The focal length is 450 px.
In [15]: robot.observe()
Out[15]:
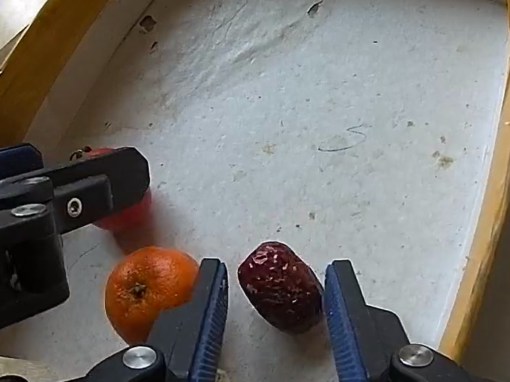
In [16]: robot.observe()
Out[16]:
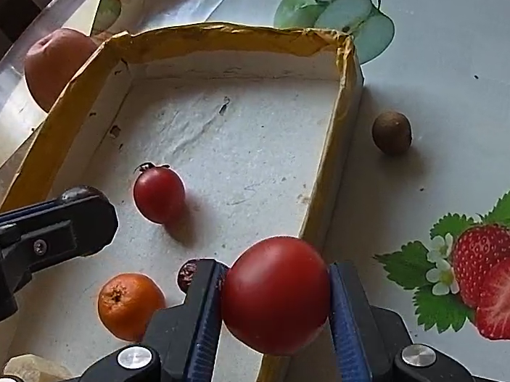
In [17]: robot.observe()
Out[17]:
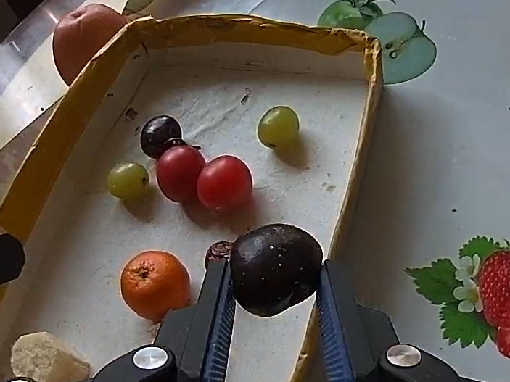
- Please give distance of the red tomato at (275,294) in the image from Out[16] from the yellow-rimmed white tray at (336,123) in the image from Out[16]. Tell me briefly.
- About 11.5 cm, straight-line.
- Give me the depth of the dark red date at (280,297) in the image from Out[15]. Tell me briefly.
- It's about 12.5 cm away.
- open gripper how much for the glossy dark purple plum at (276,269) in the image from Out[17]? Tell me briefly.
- 2.4 cm
